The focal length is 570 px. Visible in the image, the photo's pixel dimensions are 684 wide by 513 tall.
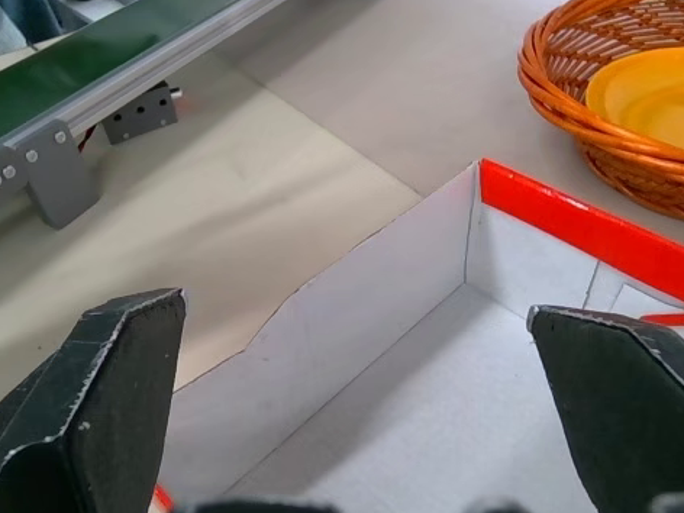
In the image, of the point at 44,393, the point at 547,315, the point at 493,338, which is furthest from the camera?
the point at 493,338

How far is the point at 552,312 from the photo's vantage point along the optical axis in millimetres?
98

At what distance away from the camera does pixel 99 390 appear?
6.3 cm

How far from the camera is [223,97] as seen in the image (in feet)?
1.63

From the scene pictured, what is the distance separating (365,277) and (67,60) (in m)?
0.29

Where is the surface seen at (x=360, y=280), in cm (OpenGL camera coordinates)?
(0.8, -1.0, -24.2)

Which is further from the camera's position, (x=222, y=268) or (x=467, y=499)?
(x=222, y=268)

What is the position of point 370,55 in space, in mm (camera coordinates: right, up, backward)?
(26, 183, -534)

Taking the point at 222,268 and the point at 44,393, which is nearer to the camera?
the point at 44,393

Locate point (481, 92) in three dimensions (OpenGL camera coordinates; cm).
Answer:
(11.3, 13.3, -47.6)

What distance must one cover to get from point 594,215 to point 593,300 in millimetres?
44

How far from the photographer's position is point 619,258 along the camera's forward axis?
0.24 m

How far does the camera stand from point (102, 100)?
0.38 meters

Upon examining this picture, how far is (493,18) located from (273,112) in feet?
0.83

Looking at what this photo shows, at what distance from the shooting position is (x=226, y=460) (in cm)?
22.9

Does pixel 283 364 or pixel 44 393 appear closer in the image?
pixel 44 393

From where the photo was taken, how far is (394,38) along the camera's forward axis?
0.56 m

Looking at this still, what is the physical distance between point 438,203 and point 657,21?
30.5 centimetres

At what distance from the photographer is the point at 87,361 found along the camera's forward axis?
6.6 cm

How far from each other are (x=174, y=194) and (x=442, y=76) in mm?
251

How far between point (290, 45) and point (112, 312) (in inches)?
20.68

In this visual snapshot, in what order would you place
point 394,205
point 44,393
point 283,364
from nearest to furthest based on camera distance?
point 44,393, point 283,364, point 394,205

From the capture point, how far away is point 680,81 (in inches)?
16.56
